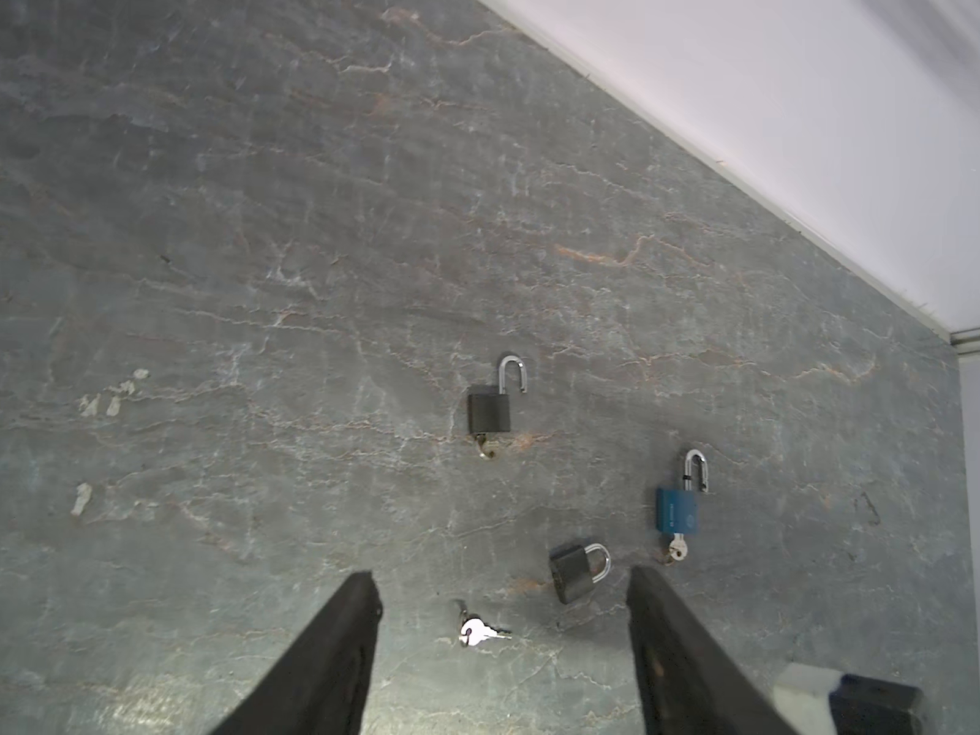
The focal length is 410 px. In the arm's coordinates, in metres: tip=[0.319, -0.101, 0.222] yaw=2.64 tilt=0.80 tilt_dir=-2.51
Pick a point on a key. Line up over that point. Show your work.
Key: pixel (475, 631)
Spot straight below the gripper: (367, 514)
Error right in the picture ≈ 0.079 m
Error up in the picture ≈ -0.078 m
Picture right, in the arm's axes = (cos(yaw), sin(yaw)) = (cos(2.64), sin(2.64)) = (-0.877, 0.481)
Picture up, in the arm's axes = (-sin(yaw), cos(yaw)) = (-0.481, -0.877)
Move = error right × picture right + error up × picture up = 0.079 × (-0.877, 0.481) + (-0.078) × (-0.481, -0.877) = (-0.032, 0.106) m
Target = tip + move = (0.319, -0.101) + (-0.032, 0.106) = (0.287, 0.005) m
Distance to move = √((-0.032)² + 0.106²) = 0.111 m
Lined up before the move (within 0.02 m)? 0.111 ≥ 0.02, so no
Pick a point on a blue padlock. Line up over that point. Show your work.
Blue padlock: pixel (678, 509)
Spot straight below the gripper: (367, 514)
Error right in the picture ≈ 0.262 m
Error up in the picture ≈ -0.005 m
Picture right, in the arm's axes = (cos(yaw), sin(yaw)) = (cos(2.64), sin(2.64)) = (-0.877, 0.481)
Picture up, in the arm's axes = (-sin(yaw), cos(yaw)) = (-0.481, -0.877)
Move = error right × picture right + error up × picture up = 0.262 × (-0.877, 0.481) + (-0.005) × (-0.481, -0.877) = (-0.227, 0.130) m
Target = tip + move = (0.319, -0.101) + (-0.227, 0.130) = (0.092, 0.029) m
Distance to move = √((-0.227)² + 0.130²) = 0.262 m
Lined up before the move (within 0.02 m)? 0.262 ≥ 0.02, so no
